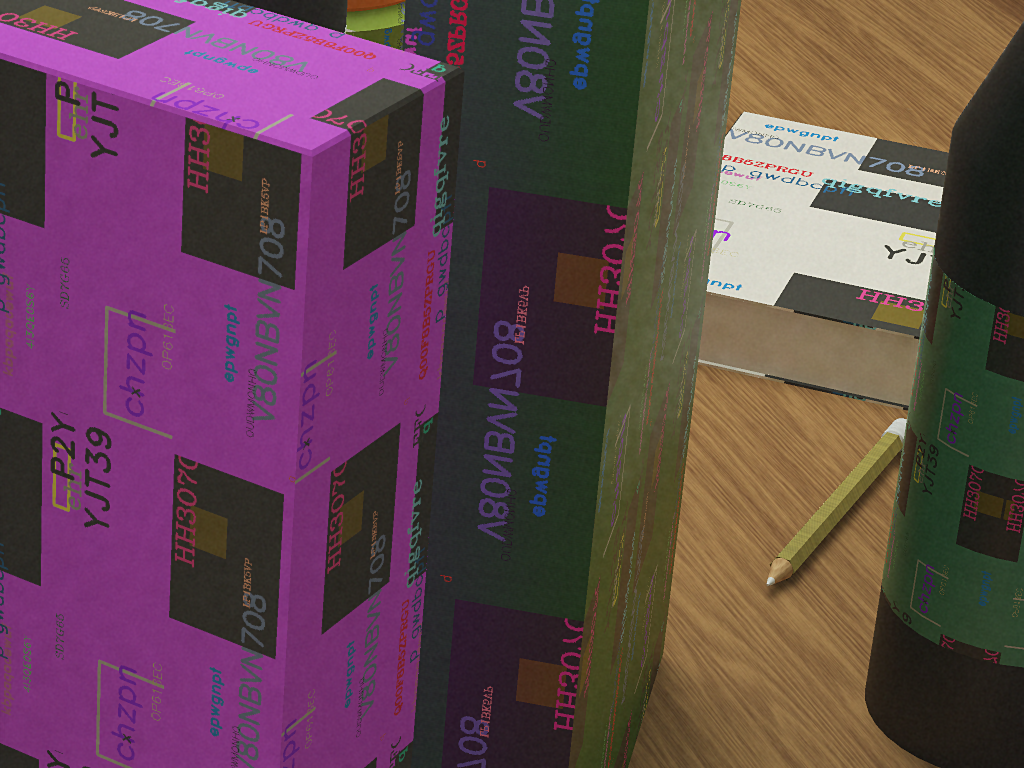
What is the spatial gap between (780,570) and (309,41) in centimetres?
45.1

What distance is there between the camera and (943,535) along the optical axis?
89.7 cm

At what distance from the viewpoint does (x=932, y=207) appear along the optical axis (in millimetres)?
1214

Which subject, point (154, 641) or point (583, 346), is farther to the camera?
point (583, 346)

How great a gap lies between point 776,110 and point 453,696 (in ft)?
2.16

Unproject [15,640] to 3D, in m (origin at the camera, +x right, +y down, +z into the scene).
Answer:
(-0.100, 0.051, 0.630)

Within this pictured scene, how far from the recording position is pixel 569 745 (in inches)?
29.50

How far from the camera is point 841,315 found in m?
1.12

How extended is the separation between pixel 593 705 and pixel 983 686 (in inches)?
6.66

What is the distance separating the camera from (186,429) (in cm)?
58.5

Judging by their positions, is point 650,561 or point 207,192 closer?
point 207,192

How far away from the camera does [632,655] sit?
868 millimetres

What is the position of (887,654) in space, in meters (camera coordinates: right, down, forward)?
(0.111, 0.080, 0.932)

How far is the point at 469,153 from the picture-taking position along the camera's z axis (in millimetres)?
686

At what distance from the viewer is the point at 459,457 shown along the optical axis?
720mm

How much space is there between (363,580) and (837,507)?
45.2 centimetres

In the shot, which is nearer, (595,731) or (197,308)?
(197,308)
